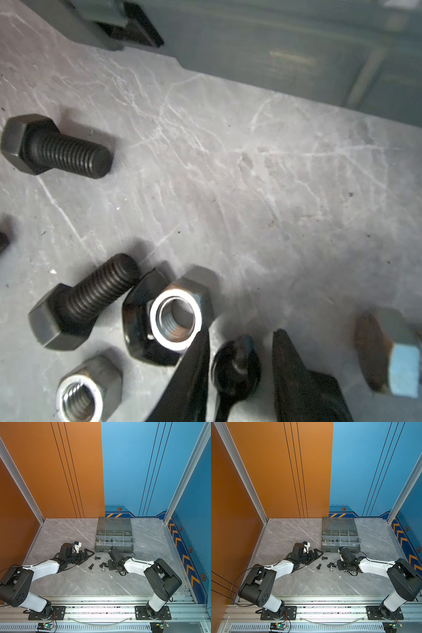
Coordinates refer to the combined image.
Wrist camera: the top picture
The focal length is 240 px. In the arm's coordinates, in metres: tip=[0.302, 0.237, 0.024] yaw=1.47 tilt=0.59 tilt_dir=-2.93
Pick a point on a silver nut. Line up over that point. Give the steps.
Silver nut: pixel (174, 319)
Going straight down, the gripper lands at: (239, 341)
Error right in the image ≈ -0.031 m
Error up in the image ≈ 0.003 m
Image right, in the arm's axes = (cos(yaw), sin(yaw)) = (cos(1.47), sin(1.47)) = (0.101, 0.995)
Image up, in the arm's axes = (-sin(yaw), cos(yaw)) = (-0.995, 0.101)
Move = error right × image right + error up × image up = -0.031 × (0.101, 0.995) + 0.003 × (-0.995, 0.101) = (-0.006, -0.031) m
New position = tip + move = (0.302, 0.237) + (-0.006, -0.031) = (0.296, 0.206) m
Distance to move = √((-0.006)² + (-0.031)²) = 0.032 m
Lined up already (within 0.02 m)? 0.032 ≥ 0.02, so no
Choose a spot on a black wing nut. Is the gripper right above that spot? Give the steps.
Black wing nut: pixel (235, 373)
Going straight down, the gripper lands at: (239, 341)
Error right in the image ≈ -0.001 m
Error up in the image ≈ -0.011 m
Image right, in the arm's axes = (cos(yaw), sin(yaw)) = (cos(1.47), sin(1.47)) = (0.101, 0.995)
Image up, in the arm's axes = (-sin(yaw), cos(yaw)) = (-0.995, 0.101)
Move = error right × image right + error up × image up = -0.001 × (0.101, 0.995) + (-0.011) × (-0.995, 0.101) = (0.011, -0.002) m
New position = tip + move = (0.302, 0.237) + (0.011, -0.002) = (0.313, 0.235) m
Distance to move = √(0.011² + (-0.002)²) = 0.011 m
Lined up (within 0.02 m)? 0.011 < 0.02, so yes
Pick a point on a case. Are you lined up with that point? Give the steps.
Case: pixel (389, 52)
Going straight down, the gripper lands at: (239, 341)
Error right in the image ≈ 0.047 m
Error up in the image ≈ 0.084 m
Image right, in the arm's axes = (cos(yaw), sin(yaw)) = (cos(1.47), sin(1.47)) = (0.101, 0.995)
Image up, in the arm's axes = (-sin(yaw), cos(yaw)) = (-0.995, 0.101)
Move = error right × image right + error up × image up = 0.047 × (0.101, 0.995) + 0.084 × (-0.995, 0.101) = (-0.079, 0.055) m
New position = tip + move = (0.302, 0.237) + (-0.079, 0.055) = (0.223, 0.292) m
Distance to move = √((-0.079)² + 0.055²) = 0.096 m
Lined up (within 0.02 m)? 0.096 ≥ 0.02, so no
